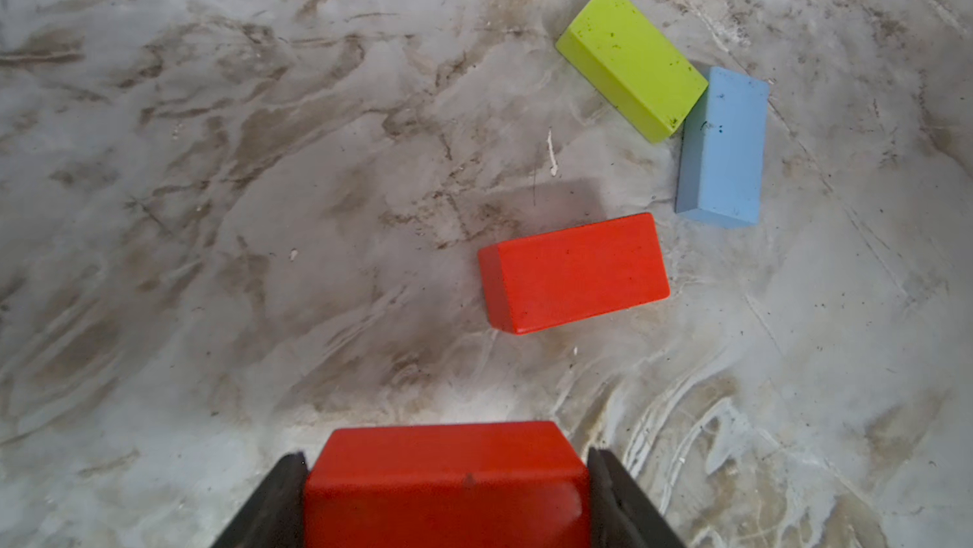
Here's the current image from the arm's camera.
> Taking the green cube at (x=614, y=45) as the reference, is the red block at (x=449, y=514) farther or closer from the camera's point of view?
Closer.
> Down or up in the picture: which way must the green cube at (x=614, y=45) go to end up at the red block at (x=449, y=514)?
Down.
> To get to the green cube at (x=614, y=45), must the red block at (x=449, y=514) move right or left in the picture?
Right.
